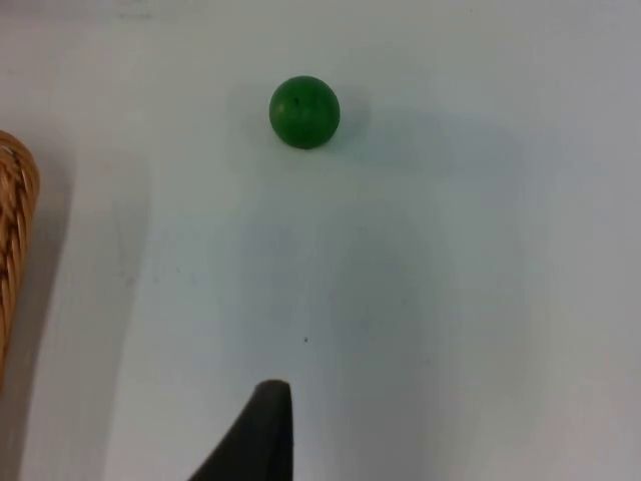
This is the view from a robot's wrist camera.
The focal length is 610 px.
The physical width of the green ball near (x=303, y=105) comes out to 4.2 cm.
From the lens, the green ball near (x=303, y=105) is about 36.6 cm away.
